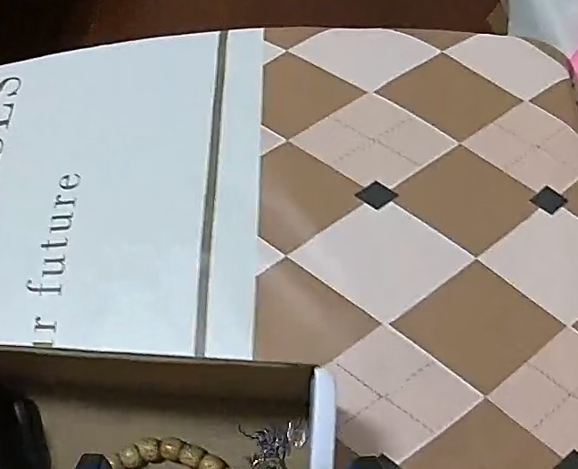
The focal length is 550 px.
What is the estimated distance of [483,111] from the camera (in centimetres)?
26.3

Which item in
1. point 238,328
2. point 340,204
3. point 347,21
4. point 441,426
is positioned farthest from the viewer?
point 347,21

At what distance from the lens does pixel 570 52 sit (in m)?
0.59

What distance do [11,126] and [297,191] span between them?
169mm

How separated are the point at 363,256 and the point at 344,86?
94 millimetres

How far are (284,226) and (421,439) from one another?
10.7 centimetres

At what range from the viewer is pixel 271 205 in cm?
24.8

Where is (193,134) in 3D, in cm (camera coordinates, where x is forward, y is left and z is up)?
(26.7, 4.6, 5.0)

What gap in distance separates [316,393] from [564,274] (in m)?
0.14

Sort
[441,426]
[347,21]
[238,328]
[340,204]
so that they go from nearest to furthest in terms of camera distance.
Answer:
[441,426]
[238,328]
[340,204]
[347,21]

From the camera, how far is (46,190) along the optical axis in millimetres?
261

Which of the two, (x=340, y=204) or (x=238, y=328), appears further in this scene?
(x=340, y=204)

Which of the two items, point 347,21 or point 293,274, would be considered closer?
point 293,274

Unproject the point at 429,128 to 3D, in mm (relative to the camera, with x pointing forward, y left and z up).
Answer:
(260, -68, 53)

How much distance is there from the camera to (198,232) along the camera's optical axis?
0.24 m

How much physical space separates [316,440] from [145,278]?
0.13 meters

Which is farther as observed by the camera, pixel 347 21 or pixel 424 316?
pixel 347 21

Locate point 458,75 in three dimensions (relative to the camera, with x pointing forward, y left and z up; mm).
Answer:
(274, -89, 86)

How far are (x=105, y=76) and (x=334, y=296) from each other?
0.587ft

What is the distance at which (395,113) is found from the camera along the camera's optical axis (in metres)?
0.27

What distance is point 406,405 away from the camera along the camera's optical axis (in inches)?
8.13

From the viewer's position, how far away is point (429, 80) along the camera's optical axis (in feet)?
0.90

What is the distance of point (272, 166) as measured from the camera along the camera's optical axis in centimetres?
25.6
